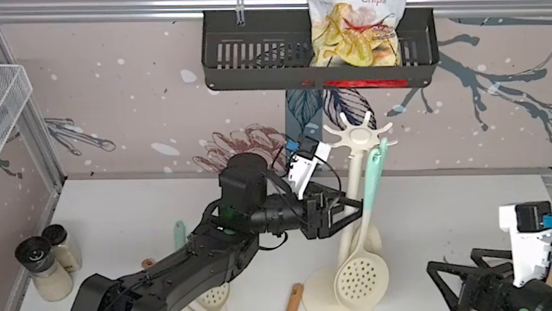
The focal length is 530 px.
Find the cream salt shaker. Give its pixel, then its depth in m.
(55, 233), 1.002 m
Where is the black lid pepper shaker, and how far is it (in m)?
(34, 253), 0.954 m
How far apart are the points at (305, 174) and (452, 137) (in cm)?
58.5
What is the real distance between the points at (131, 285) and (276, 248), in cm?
29.2
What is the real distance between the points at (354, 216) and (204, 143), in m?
0.542
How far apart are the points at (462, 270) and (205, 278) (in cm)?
30.4
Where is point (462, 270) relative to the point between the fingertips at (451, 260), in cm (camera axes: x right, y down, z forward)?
-1.4, 0.5, -8.2
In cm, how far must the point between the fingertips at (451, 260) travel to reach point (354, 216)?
16.9
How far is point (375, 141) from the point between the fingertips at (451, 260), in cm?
18.5
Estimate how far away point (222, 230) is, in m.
0.742
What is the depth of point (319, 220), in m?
0.774
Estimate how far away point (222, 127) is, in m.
1.190
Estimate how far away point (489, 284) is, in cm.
58.2
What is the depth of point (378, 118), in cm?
119.4
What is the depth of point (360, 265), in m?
0.882
